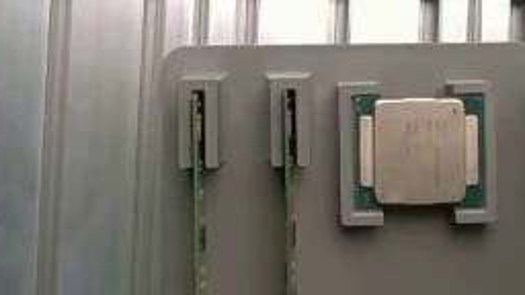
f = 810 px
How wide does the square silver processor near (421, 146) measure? 4.7 centimeters
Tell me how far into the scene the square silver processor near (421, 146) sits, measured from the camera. 33.0 centimeters
